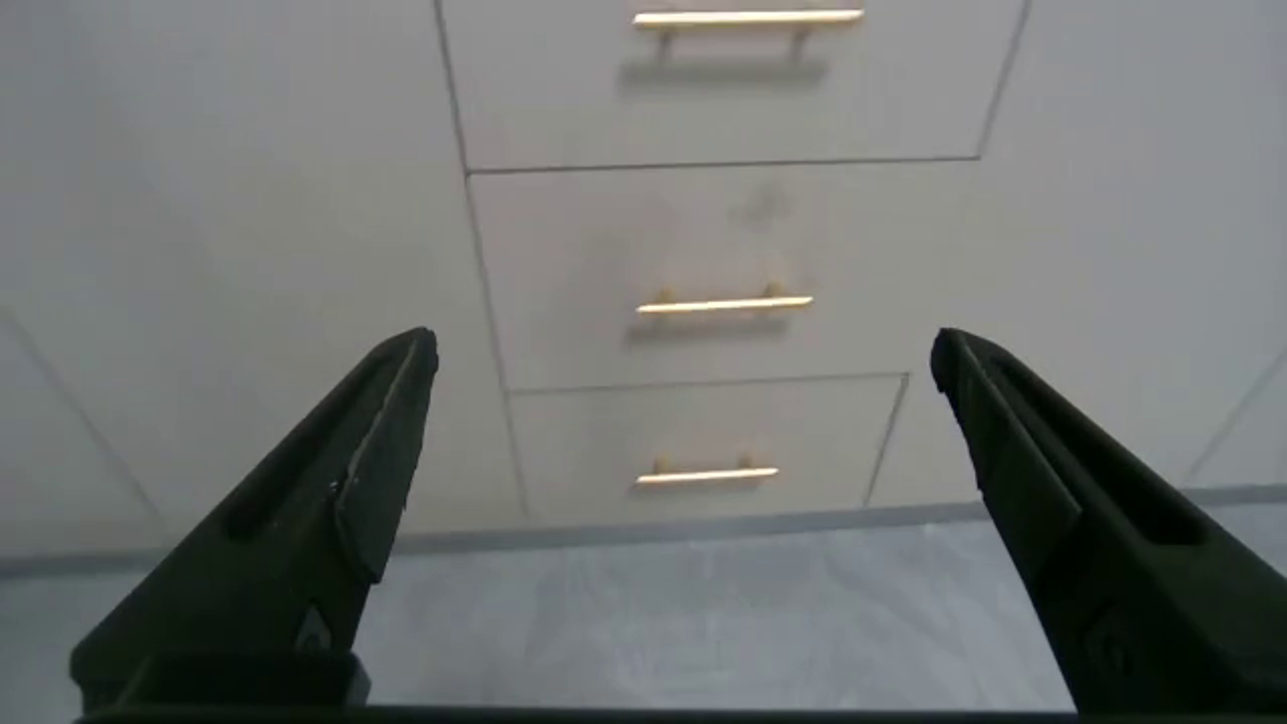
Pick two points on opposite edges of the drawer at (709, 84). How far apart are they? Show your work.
True span ≈ 38.8 cm
Edge pixels: (457, 84), (998, 84)
Span in the image = 998 − 457 = 541 px
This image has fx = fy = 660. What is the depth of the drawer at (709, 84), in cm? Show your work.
Distance from the camera = focal length × true span / span in the image = 660 × 38.8 / 541 = 47.3 cm
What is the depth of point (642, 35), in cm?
43.5
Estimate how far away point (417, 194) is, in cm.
49.4
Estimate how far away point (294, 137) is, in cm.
46.0
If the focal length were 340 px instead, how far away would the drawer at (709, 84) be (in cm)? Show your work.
Distance from the camera = focal length × true span / span in the image = 340 × 38.8 / 541 = 24.4 cm
